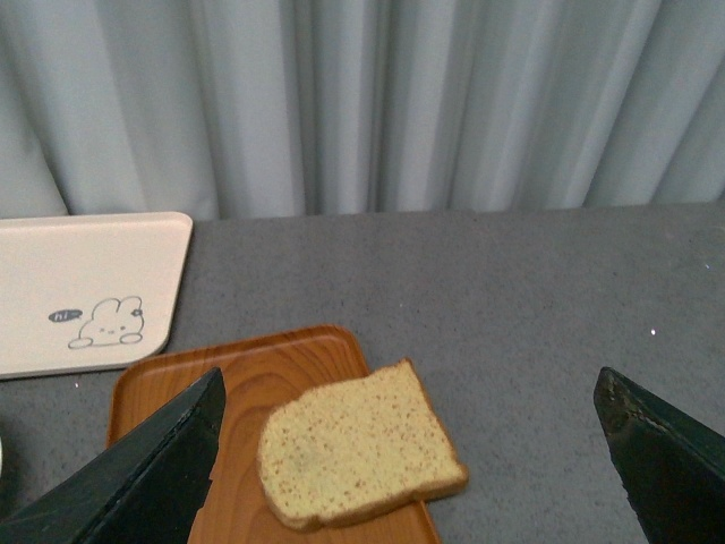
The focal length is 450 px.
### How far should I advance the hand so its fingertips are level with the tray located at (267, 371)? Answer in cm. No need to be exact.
Approx. 25cm.

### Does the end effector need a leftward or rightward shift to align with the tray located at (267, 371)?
Left.

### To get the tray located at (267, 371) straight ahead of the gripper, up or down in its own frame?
Down.

